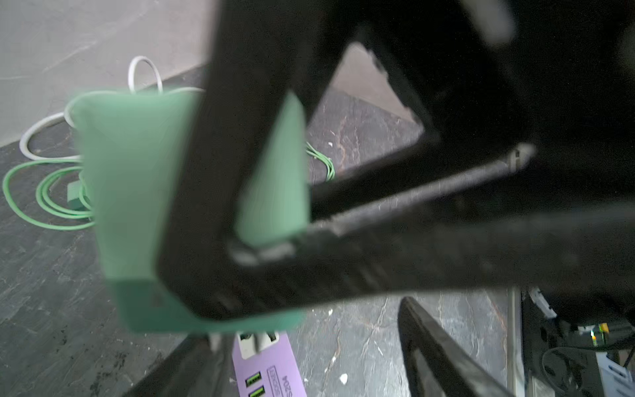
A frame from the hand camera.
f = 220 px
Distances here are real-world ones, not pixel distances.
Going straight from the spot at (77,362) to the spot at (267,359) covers 17.1cm.
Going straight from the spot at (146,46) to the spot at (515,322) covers 75.2cm.
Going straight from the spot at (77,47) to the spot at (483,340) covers 71.6cm.
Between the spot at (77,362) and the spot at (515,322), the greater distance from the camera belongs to the spot at (515,322).
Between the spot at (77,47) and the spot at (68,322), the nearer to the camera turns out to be the spot at (68,322).
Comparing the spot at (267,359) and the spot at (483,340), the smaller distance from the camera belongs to the spot at (267,359).
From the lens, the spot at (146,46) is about 45.5cm away.
